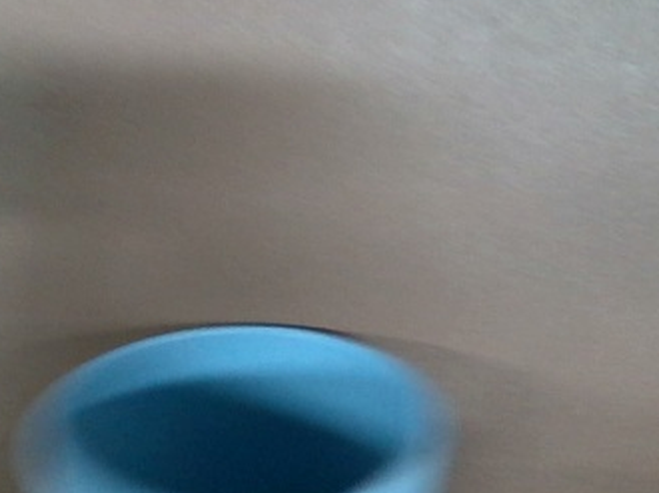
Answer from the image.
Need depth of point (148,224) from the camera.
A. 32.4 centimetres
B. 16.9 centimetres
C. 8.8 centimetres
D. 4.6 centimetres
B.
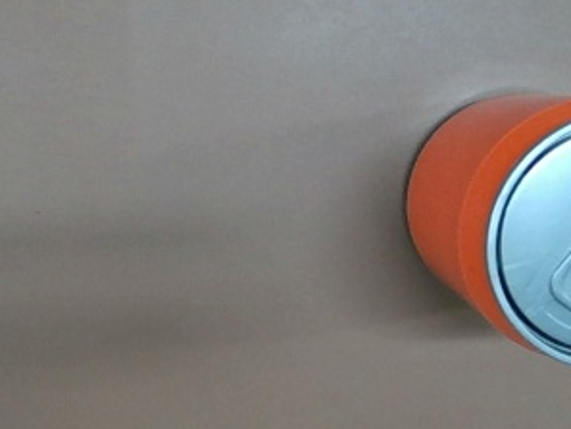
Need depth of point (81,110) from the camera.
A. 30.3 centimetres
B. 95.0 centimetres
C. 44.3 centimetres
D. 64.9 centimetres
D.
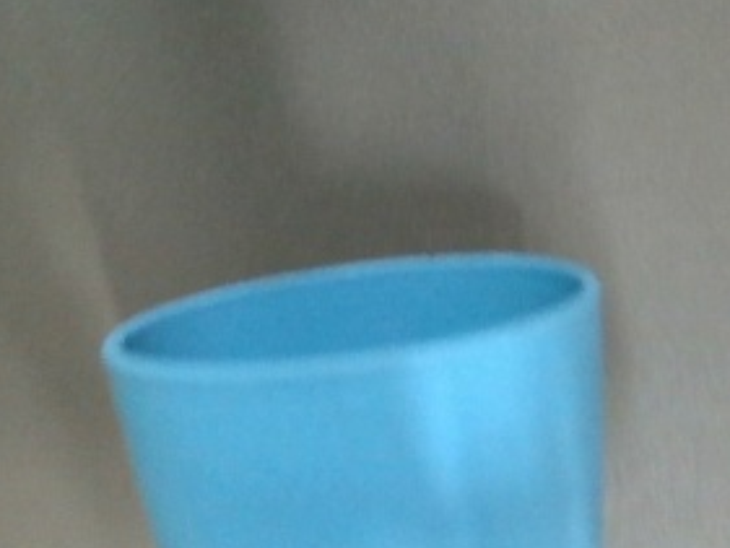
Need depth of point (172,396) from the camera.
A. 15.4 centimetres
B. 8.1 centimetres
A.
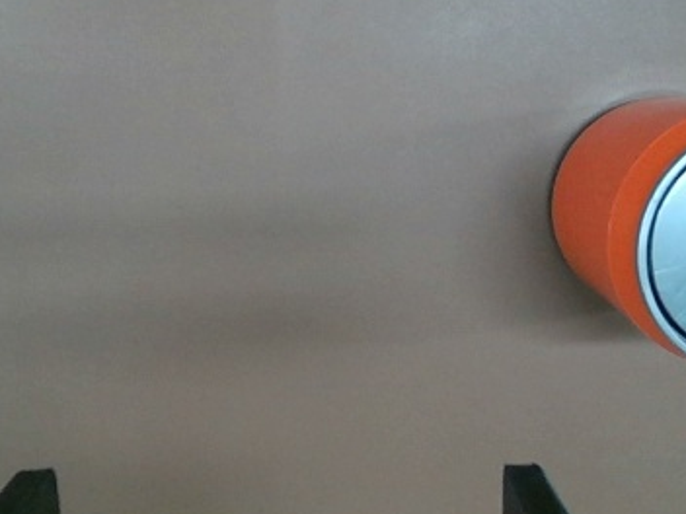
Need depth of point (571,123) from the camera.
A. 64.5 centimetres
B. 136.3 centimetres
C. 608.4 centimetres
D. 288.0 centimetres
A.
